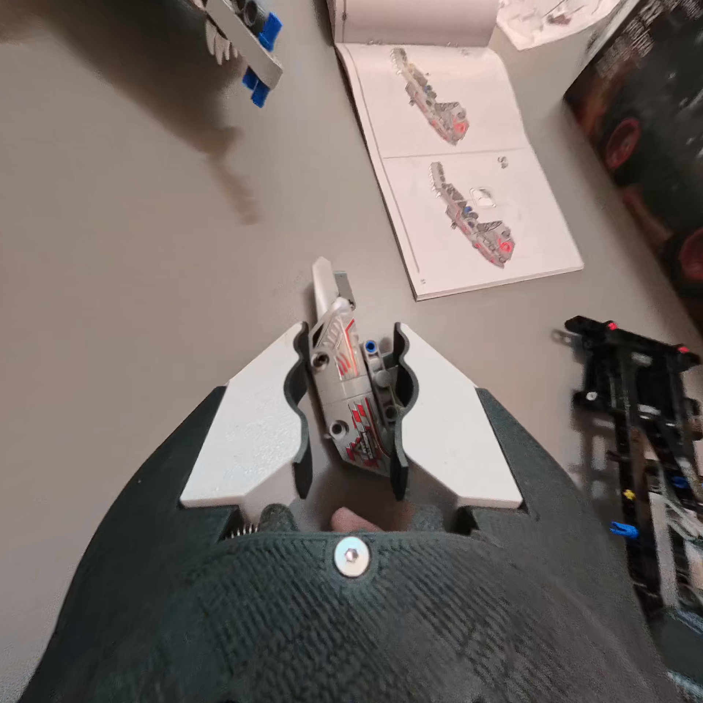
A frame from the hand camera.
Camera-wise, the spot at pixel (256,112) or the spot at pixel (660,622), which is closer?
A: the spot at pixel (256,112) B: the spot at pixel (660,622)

B

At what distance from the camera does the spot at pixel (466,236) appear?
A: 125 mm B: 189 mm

B

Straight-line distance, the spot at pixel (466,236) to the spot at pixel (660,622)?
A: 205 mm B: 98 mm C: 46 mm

A

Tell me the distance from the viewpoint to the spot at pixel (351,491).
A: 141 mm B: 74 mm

A

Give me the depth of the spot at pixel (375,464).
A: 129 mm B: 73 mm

A

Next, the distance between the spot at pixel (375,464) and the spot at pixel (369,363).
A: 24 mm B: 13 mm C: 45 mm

C

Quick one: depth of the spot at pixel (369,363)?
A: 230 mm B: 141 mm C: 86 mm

B

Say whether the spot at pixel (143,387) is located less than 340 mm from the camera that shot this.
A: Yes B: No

A

